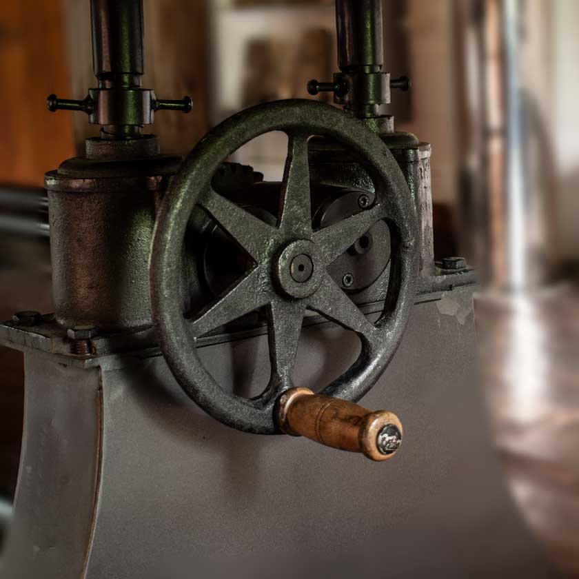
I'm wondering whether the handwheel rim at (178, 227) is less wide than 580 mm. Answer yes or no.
Yes
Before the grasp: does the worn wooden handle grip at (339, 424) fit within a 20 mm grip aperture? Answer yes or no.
No
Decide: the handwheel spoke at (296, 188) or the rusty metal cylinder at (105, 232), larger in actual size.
The rusty metal cylinder
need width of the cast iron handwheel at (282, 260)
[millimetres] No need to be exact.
248 mm
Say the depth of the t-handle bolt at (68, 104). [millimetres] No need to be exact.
1160 mm
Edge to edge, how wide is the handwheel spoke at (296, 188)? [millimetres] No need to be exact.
21 mm
